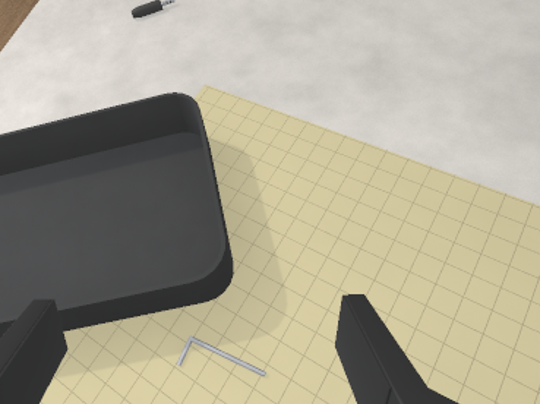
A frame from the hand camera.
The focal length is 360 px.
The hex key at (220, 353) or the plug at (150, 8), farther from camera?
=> the plug
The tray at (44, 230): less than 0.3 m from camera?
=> yes
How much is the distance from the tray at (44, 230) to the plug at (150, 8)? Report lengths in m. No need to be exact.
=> approx. 0.25 m
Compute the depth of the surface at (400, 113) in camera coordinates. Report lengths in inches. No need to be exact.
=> approx. 12 in
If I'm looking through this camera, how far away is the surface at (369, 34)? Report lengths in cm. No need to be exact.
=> approx. 34 cm
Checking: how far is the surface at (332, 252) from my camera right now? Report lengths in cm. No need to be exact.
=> approx. 24 cm
